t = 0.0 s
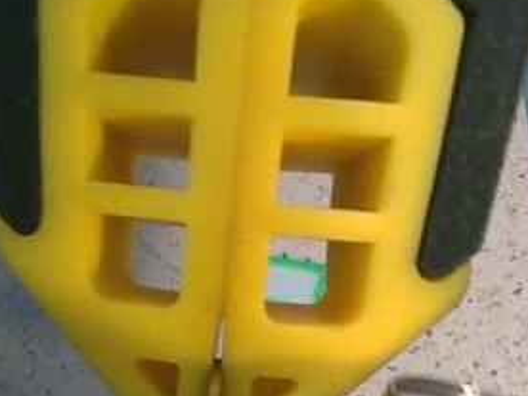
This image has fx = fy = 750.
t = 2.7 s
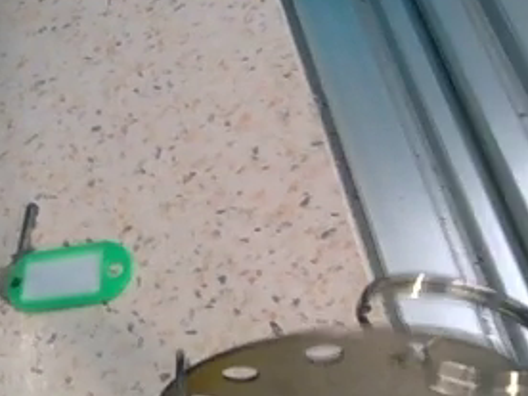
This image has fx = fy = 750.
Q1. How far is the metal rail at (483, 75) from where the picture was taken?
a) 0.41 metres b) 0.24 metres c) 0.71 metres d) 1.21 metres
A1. b

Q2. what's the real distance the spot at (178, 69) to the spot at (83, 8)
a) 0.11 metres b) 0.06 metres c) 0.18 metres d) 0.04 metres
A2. b

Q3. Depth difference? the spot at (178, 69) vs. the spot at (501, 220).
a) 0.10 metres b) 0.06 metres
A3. b

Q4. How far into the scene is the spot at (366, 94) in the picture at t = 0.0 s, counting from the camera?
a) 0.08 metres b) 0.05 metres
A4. a

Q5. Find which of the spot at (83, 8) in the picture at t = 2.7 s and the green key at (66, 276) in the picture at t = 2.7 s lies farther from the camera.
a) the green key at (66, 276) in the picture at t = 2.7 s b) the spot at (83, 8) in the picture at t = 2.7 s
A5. b

